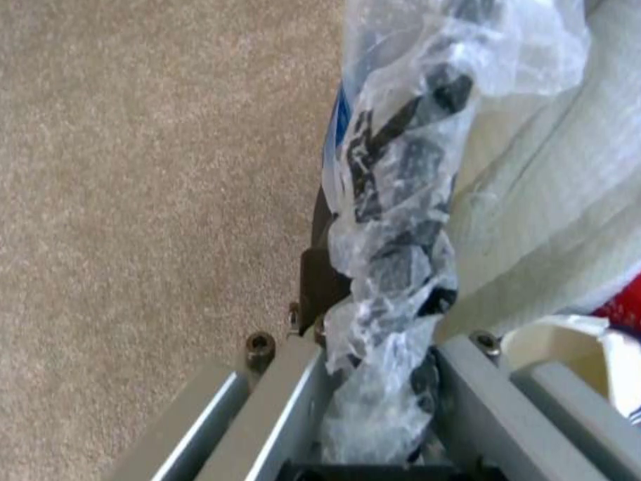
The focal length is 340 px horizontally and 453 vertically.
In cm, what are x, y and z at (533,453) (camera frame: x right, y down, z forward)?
(4.2, 3.2, 6.7)

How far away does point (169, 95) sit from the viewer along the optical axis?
417 mm

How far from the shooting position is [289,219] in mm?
410

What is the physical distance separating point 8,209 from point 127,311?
6.50 inches

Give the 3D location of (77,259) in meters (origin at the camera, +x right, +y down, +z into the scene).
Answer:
(-0.277, 0.017, 0.377)

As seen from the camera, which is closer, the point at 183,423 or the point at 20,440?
the point at 183,423

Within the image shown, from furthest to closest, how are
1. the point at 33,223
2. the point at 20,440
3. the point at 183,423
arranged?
the point at 33,223 > the point at 20,440 > the point at 183,423

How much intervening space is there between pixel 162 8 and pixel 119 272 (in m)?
0.26

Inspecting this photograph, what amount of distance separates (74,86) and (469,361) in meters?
0.49

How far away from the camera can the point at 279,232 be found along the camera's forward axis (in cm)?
40.7

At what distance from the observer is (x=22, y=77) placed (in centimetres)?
40.0

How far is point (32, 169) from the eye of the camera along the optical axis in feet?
1.26

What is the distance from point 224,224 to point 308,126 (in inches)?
5.45

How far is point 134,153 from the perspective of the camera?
40.2 cm

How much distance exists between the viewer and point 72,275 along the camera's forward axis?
0.37 metres

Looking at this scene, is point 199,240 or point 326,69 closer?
point 199,240

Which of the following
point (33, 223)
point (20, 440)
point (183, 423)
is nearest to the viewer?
point (183, 423)

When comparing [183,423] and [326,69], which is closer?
[183,423]

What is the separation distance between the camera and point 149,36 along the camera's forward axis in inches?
16.72

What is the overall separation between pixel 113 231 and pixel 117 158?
6.7 cm

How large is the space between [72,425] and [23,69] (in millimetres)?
323

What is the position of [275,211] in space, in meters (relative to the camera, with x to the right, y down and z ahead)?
(-0.055, -0.026, 0.410)

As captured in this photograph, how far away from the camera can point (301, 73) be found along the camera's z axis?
0.44 meters
